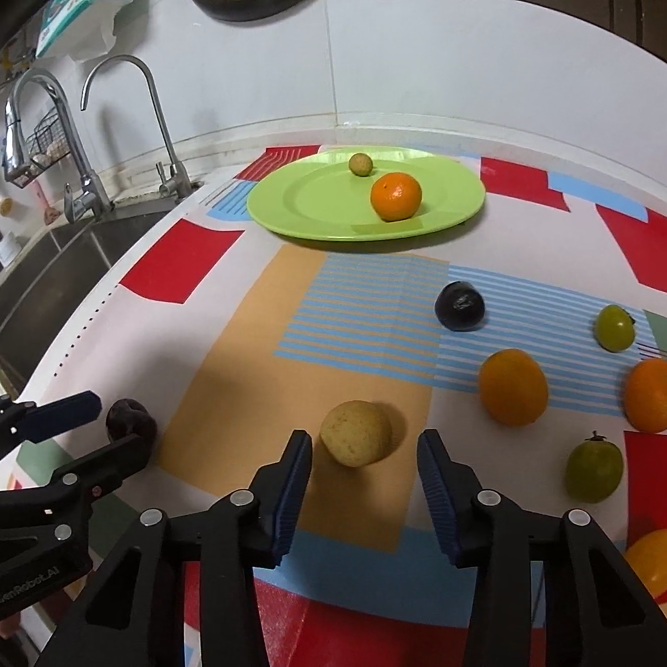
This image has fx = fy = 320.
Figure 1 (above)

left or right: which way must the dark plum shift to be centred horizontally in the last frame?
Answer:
Left.
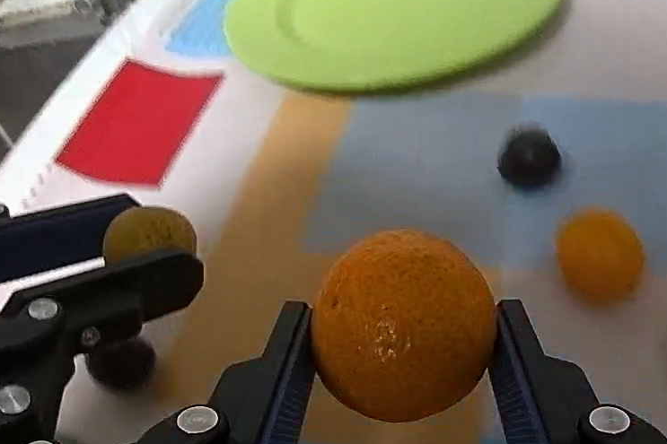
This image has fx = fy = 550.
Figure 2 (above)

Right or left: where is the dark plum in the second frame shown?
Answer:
Right.
